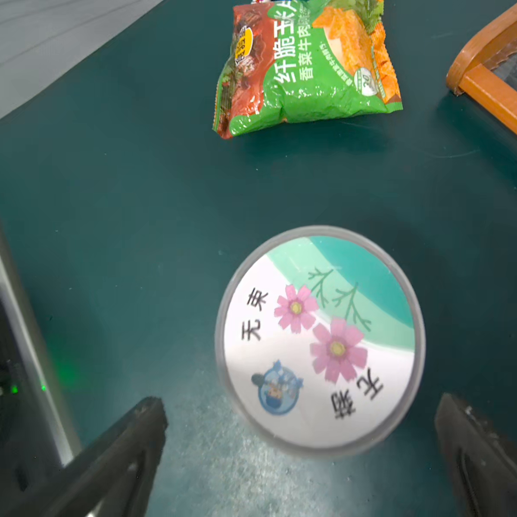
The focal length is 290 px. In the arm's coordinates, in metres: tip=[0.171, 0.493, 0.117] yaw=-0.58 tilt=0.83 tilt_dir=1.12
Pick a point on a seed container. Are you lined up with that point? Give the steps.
Seed container: pixel (322, 339)
Where the gripper would land if it went straight down: (303, 410)
Gap right in the picture ≈ 0.007 m
Gap up in the picture ≈ 0.024 m
Picture right, in the arm's axes = (cos(yaw), sin(yaw)) = (cos(-0.58), sin(-0.58)) = (0.836, -0.548)
Picture up, in the arm's axes = (-sin(yaw), cos(yaw)) = (0.548, 0.836)
Move = gap right * picture right + gap up * picture up = 0.007 * (0.836, -0.548) + 0.024 * (0.548, 0.836) = (0.019, 0.016) m
New position = tip + move = (0.171, 0.493) + (0.019, 0.016) = (0.190, 0.509) m
Distance to move = sqrt(0.019^2 + 0.016^2) = 0.025 m
Lined up (within 0.02 m)? 0.025 >= 0.02, so no
